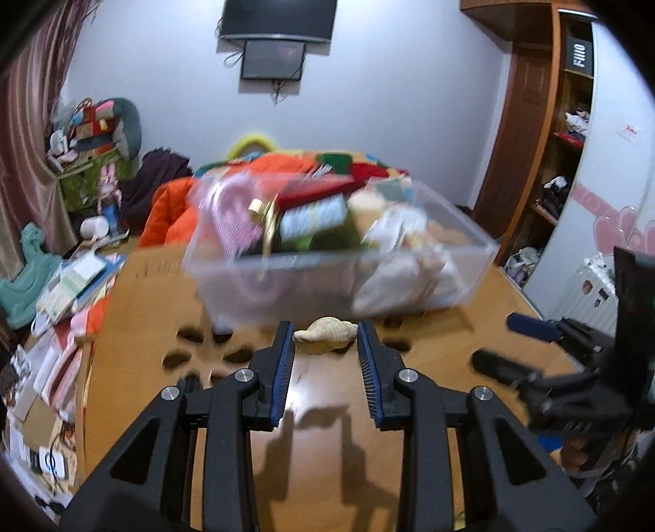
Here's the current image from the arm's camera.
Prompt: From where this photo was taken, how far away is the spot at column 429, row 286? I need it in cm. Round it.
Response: 21 centimetres.

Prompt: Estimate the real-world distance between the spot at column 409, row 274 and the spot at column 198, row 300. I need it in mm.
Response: 190 millimetres.

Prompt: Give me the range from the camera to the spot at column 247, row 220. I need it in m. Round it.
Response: 0.21 metres.

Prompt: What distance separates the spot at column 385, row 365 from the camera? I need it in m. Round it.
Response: 0.09 metres.

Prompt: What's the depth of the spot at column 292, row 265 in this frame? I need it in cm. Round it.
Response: 16 centimetres.

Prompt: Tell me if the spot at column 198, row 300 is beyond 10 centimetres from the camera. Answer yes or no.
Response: Yes.

